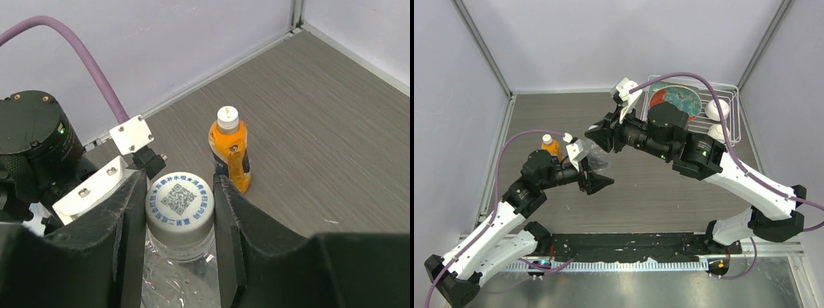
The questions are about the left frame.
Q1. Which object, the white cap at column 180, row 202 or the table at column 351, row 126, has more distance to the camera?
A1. The table.

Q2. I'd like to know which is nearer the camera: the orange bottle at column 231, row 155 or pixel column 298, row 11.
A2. The orange bottle at column 231, row 155.

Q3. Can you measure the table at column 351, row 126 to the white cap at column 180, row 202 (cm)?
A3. About 64.2cm.

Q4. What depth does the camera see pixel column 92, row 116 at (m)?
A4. About 0.767m.

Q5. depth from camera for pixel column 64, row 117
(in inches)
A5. About 8.8in.

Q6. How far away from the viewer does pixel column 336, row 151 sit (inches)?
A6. About 25.7in.

